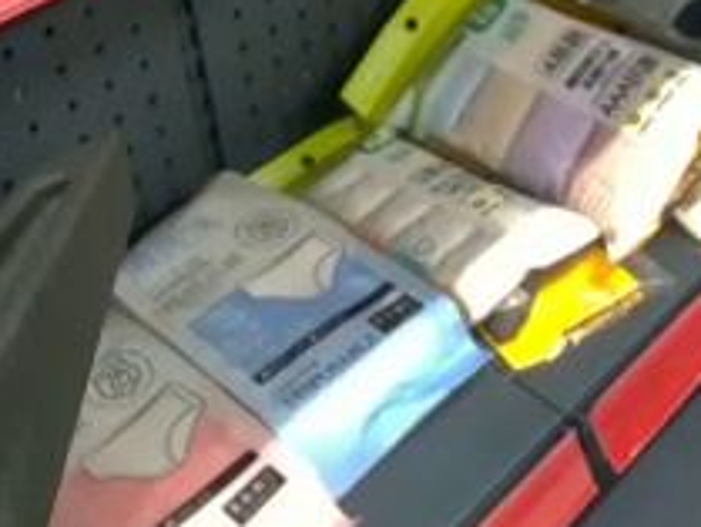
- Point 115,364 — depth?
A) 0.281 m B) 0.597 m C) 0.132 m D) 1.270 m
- B
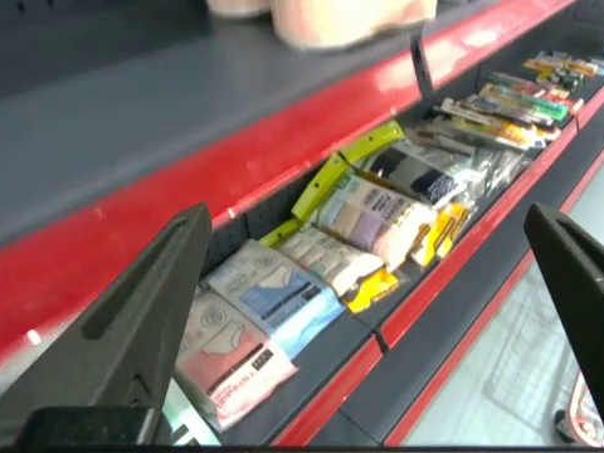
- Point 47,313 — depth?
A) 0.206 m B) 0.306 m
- A
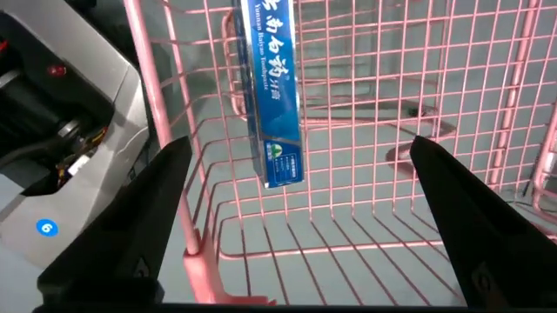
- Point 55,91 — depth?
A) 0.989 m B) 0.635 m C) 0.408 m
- B
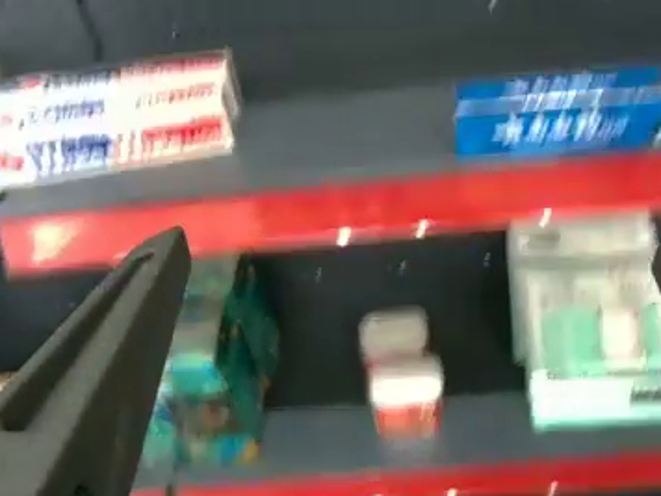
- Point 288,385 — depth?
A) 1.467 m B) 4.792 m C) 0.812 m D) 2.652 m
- C
